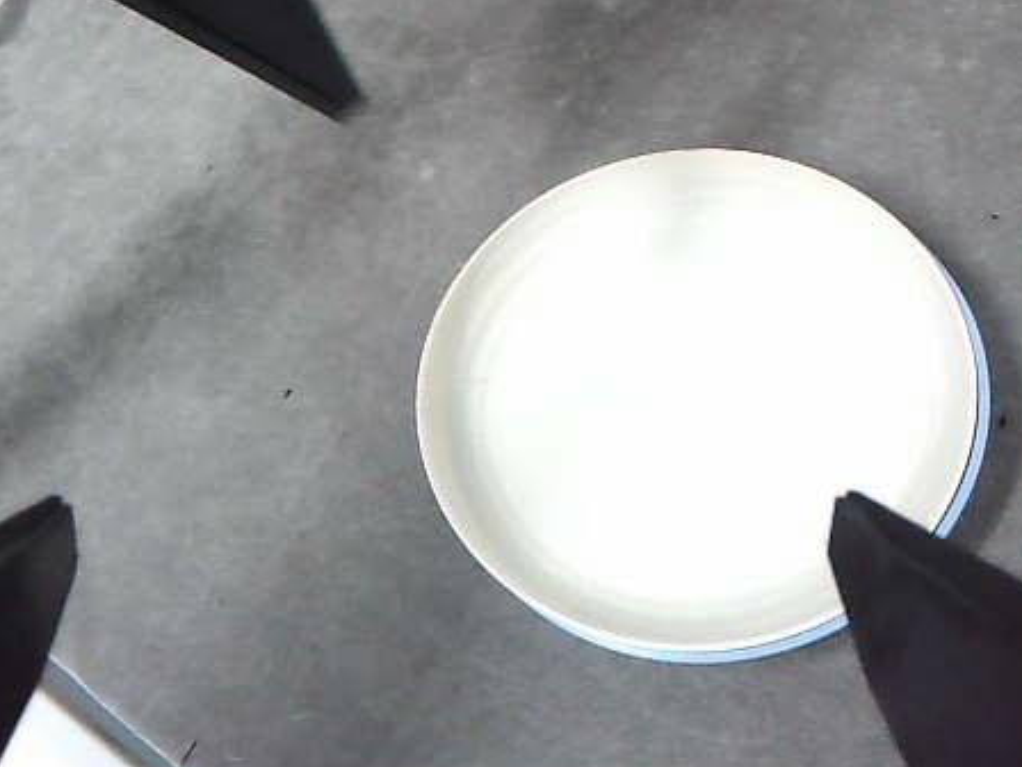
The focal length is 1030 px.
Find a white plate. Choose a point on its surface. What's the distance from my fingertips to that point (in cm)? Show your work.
Where the fingertips would meet: pixel (460, 526), depth ≈ 12.3 cm
White plate: pixel (699, 345), depth ≈ 41.3 cm
Ahead = object depth − fingertip depth = 41.3 − 12.3 = 29.0 cm
Right of the fingertips ≈ 9.8 cm
Down from the fingertips ≈ -0.3 cm
Straight-line distance = √(ahead² + right² + down²) = √(29.0² + 9.8² + (-0.3)²) = 30.6 cm
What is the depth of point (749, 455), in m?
0.383
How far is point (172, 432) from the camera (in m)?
0.504
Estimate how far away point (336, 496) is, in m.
0.448
